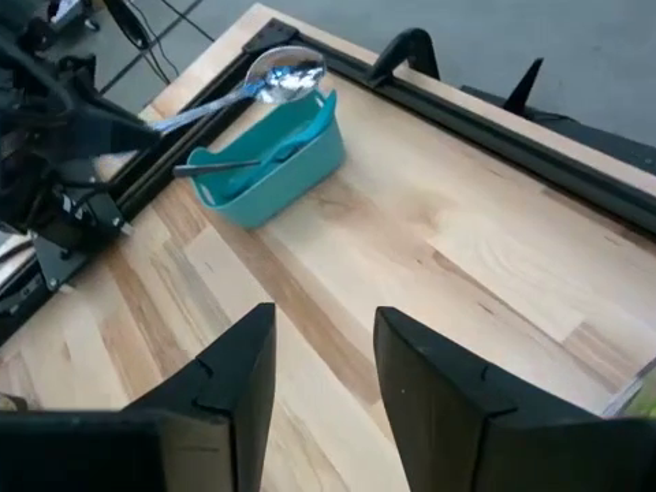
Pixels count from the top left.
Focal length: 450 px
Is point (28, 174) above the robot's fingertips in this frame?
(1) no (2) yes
2

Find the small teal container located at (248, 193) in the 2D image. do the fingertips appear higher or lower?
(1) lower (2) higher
1

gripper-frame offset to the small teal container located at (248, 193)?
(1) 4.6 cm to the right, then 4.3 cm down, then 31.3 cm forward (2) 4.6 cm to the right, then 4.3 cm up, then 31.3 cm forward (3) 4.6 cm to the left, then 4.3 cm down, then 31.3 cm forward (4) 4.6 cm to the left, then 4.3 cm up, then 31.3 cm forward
3

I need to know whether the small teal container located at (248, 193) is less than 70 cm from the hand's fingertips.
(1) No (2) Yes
2

